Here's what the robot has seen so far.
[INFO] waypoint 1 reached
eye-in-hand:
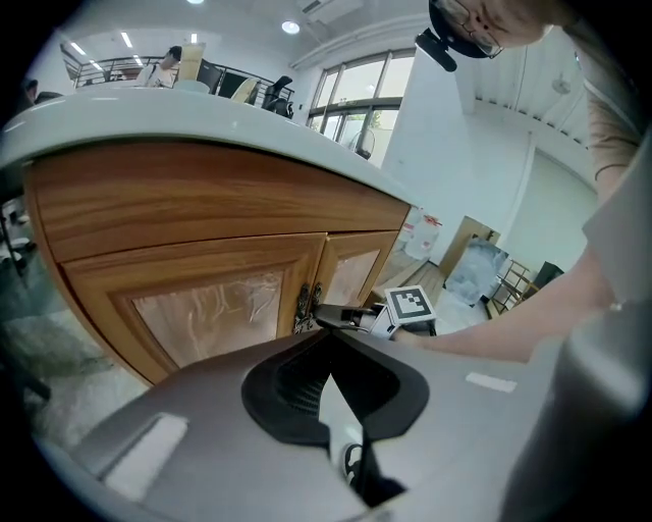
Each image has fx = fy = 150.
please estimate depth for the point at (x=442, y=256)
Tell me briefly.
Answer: Somewhere near 212.6 centimetres.
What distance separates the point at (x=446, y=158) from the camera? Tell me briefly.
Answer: Maybe 180.6 centimetres.
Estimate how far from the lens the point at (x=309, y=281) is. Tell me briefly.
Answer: Maybe 23.2 centimetres.
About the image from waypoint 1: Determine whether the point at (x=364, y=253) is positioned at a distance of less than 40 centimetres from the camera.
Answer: Yes
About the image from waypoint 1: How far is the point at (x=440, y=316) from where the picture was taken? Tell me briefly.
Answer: The camera is 119.4 centimetres from the point at (x=440, y=316).
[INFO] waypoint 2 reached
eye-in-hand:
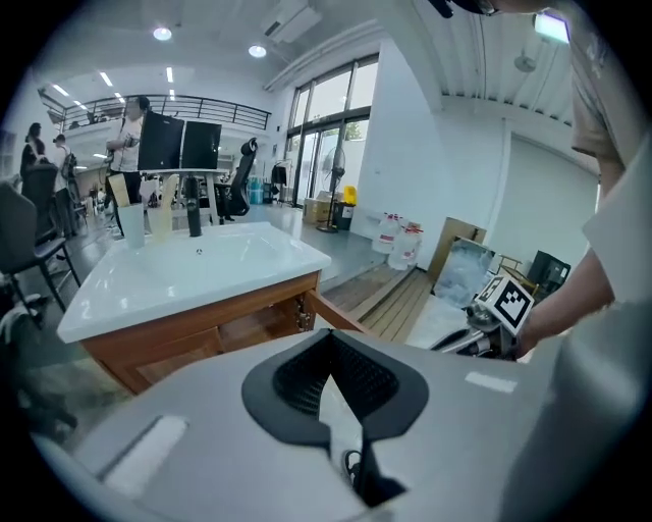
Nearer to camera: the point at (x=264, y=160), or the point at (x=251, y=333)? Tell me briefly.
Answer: The point at (x=251, y=333) is nearer the lens.
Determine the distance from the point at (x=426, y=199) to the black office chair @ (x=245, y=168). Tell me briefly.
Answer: The distance is about 244.6 centimetres.
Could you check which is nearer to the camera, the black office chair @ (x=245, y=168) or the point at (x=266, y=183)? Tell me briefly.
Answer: I'd say the black office chair @ (x=245, y=168).
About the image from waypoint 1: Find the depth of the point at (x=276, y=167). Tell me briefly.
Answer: Roughly 11.2 centimetres.
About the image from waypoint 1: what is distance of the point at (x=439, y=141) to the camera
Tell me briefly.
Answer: About 179.9 centimetres.
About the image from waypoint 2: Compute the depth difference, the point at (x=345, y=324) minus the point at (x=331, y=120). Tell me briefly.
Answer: My estimate is -273.6 centimetres.
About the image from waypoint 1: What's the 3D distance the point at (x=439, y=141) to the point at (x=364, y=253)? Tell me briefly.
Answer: It comes to 295.2 centimetres.
